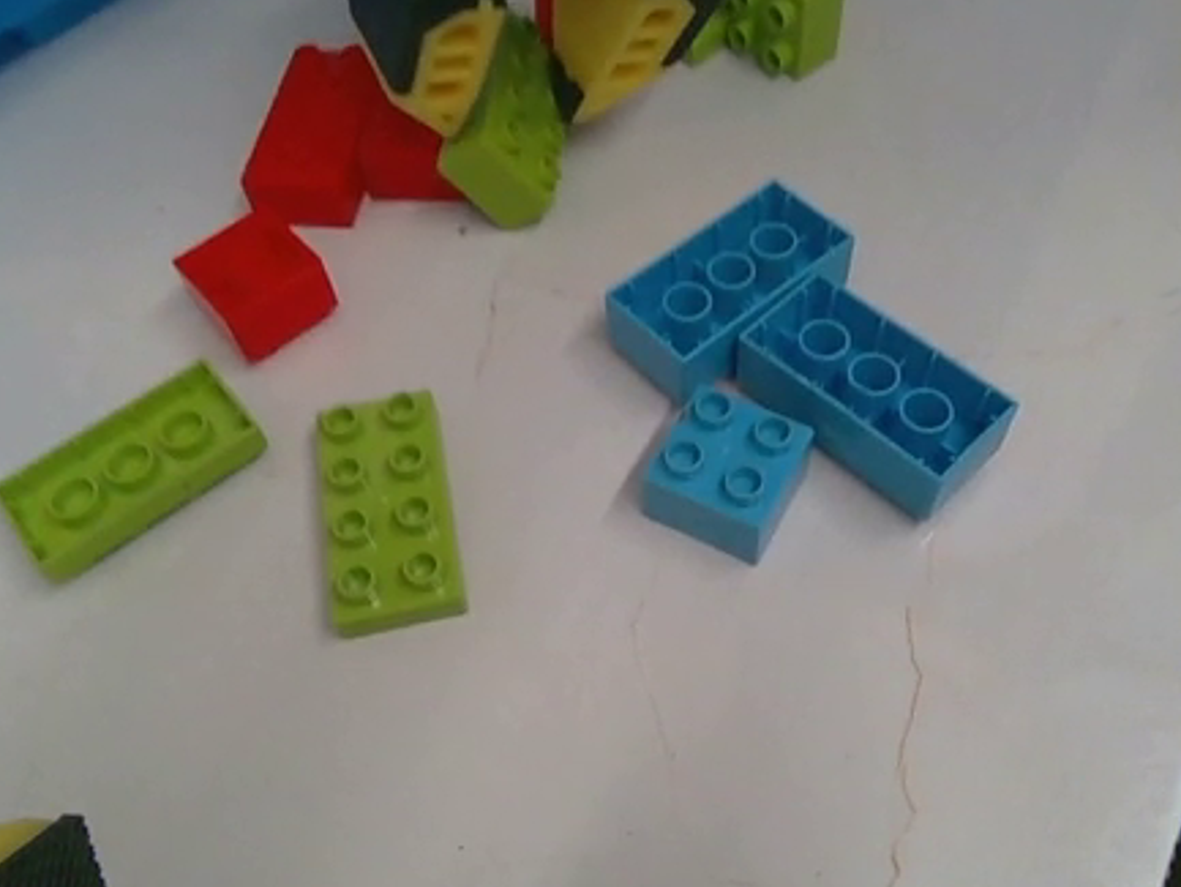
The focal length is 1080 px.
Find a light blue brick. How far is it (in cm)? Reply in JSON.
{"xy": [724, 473], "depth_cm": 25.8}
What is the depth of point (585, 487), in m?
0.280
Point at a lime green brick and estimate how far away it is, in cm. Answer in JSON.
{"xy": [143, 462], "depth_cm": 28.1}
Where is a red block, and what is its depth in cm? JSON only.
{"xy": [257, 277], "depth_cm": 29.6}
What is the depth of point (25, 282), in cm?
33.1
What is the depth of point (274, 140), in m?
0.331
